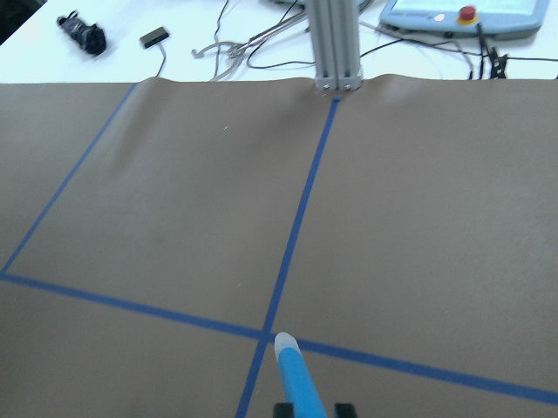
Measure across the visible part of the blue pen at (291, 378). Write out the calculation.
Actual size ≈ 1.3 cm
Opposite edges: (282, 383), (308, 372)
Size in the image = √((308 − 282)² + (383 − 372)²) = 28 px
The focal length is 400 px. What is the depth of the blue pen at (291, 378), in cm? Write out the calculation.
Distance = focal length × actual size / size in the image = 400 × 1.3 / 28 = 18.6 cm
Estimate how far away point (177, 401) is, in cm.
40.2
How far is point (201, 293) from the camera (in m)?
0.468
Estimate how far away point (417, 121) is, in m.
0.545
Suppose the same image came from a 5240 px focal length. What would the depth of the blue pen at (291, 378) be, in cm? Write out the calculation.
Distance = focal length × actual size / size in the image = 5240 × 1.3 / 28 = 243.3 cm
